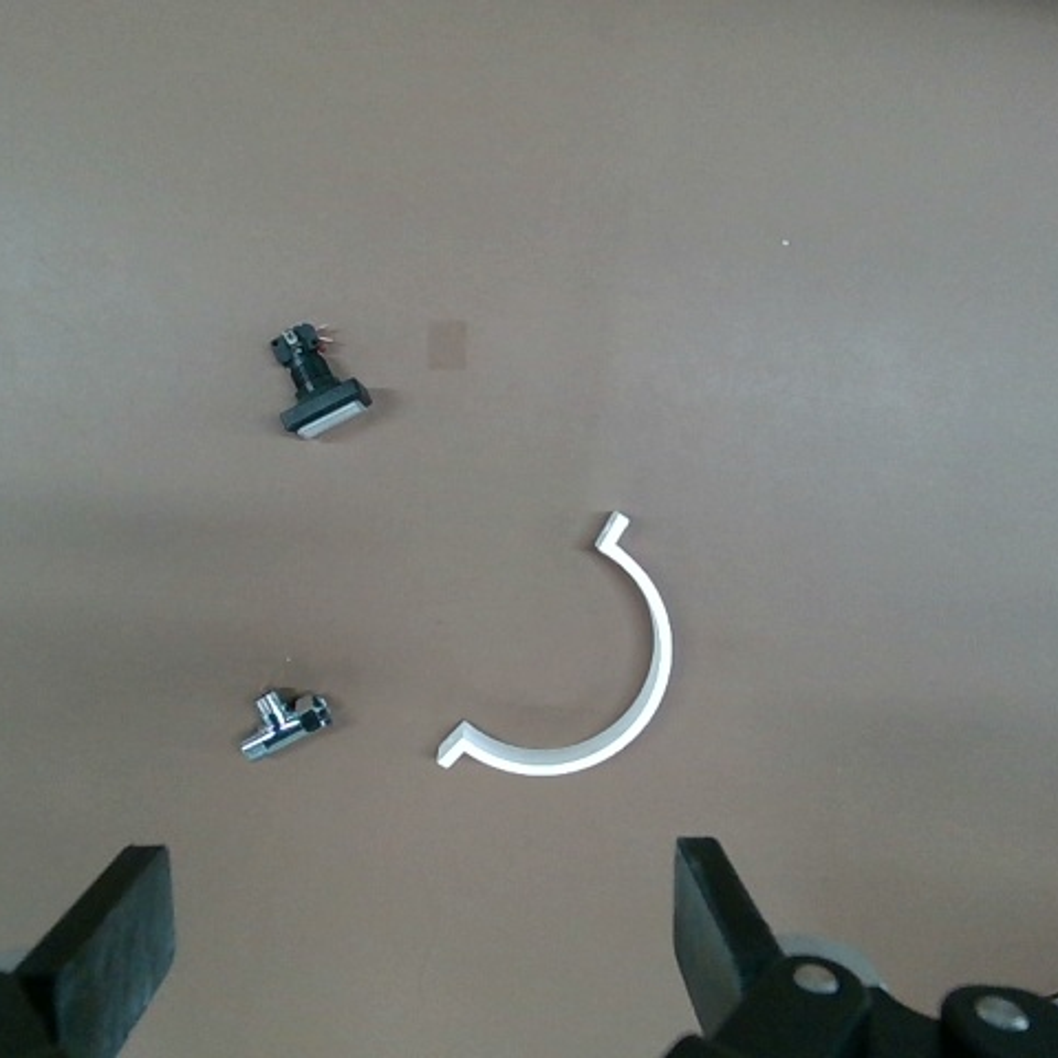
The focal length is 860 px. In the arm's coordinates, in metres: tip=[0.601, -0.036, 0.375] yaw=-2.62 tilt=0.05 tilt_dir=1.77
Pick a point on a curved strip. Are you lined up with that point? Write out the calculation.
Curved strip: pixel (466, 739)
Spot straight below the gripper: (473, 558)
Error right in the image ≈ -0.007 m
Error up in the image ≈ -0.114 m
Image right, in the arm's axes = (cos(yaw), sin(yaw)) = (cos(-2.62), sin(-2.62)) = (-0.867, -0.498)
Image up, in the arm's axes = (-sin(yaw), cos(yaw)) = (0.498, -0.867)
Move = error right × image right + error up × image up = -0.007 × (-0.867, -0.498) + (-0.114) × (0.498, -0.867) = (-0.051, 0.102) m
New position = tip + move = (0.601, -0.036) + (-0.051, 0.102) = (0.550, 0.066) m
Distance to move = √((-0.051)² + 0.102²) = 0.114 m
Lined up (within 0.02 m)? 0.114 ≥ 0.02, so no
